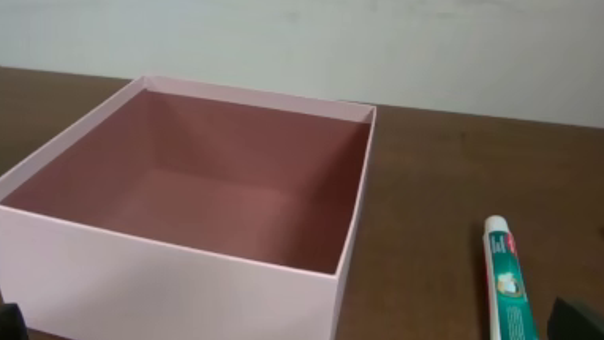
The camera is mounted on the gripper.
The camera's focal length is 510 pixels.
**Question:** Which is closer to the camera if you compare pixel (408, 68) and pixel (490, 263)?
**Answer:** pixel (490, 263)

**Question:** depth of pixel (508, 239)
Give it in inches. Digits only.
**Answer:** 14.9

**Question:** Report the depth value at pixel (299, 155). Give it in inches. Digits only.
**Answer:** 16.5

**Question:** What's nearer the camera in this picture, pixel (381, 241) or pixel (73, 271)?
**Answer:** pixel (73, 271)

**Question:** what is distance of pixel (236, 336) to the camera
Give it in inches. Digits only.
**Answer:** 10.3

